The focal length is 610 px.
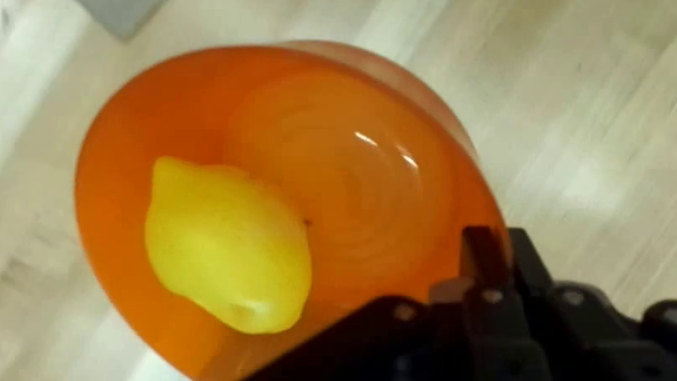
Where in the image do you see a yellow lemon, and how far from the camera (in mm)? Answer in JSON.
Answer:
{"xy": [230, 248], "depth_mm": 192}

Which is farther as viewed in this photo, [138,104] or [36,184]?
[36,184]

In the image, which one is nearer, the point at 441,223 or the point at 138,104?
the point at 138,104

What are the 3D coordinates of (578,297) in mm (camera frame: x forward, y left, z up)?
(122, -50, -22)

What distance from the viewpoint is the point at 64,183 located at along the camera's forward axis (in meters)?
0.30

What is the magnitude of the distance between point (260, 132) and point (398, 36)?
0.428 ft

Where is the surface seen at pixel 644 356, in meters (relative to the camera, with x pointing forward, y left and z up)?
(0.095, -0.050, -0.027)

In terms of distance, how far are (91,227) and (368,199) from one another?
0.283 ft

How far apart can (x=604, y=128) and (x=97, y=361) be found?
28.5 centimetres

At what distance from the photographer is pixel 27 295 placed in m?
0.31

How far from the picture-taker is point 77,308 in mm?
312

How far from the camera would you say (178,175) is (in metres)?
0.20

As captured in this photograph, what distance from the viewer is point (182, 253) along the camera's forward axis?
0.634 ft

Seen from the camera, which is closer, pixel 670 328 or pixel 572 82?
pixel 670 328

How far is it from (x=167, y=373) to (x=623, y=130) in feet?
0.88

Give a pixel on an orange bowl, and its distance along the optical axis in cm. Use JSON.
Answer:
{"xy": [372, 212], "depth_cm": 20.7}

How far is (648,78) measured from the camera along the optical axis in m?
0.31

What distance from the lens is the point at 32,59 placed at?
29.7 cm

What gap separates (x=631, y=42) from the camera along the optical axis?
0.30 meters
